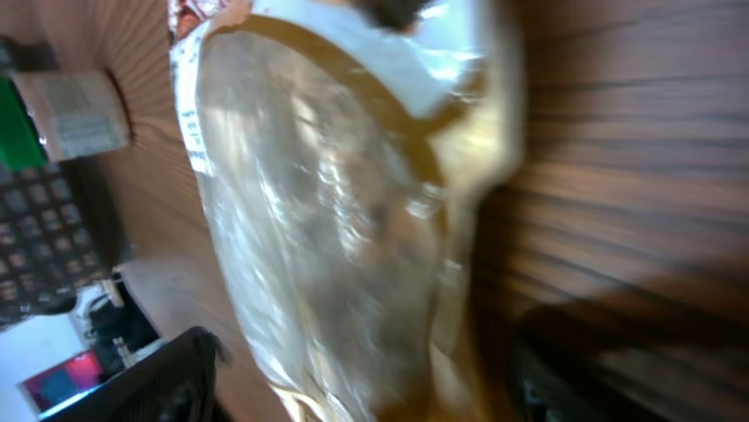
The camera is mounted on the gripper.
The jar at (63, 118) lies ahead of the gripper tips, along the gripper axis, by 8.1 inches.
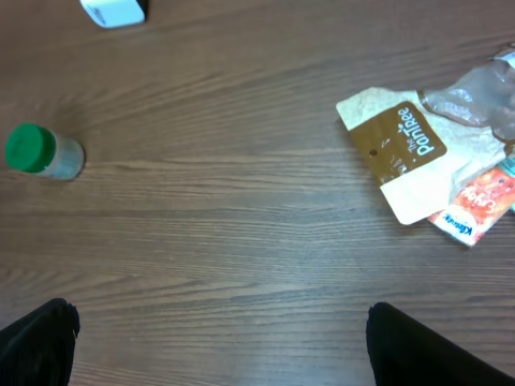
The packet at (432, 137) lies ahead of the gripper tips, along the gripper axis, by 9.4 inches.
